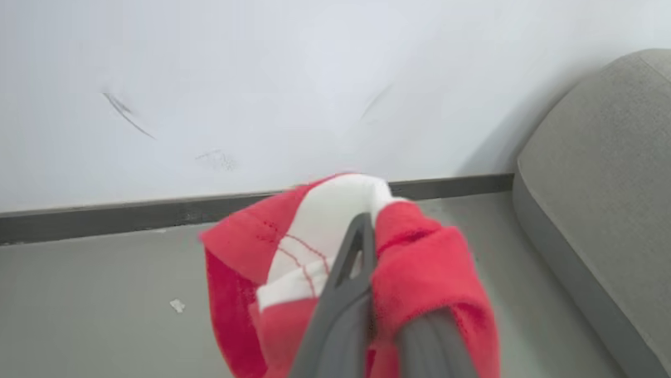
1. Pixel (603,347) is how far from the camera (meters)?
0.532 meters
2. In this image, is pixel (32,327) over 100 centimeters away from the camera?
No
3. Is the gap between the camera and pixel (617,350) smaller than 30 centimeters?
No
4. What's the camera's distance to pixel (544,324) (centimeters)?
53.9 centimeters
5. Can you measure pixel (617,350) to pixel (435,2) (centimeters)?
47.5 centimeters
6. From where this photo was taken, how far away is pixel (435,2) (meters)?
0.391 meters
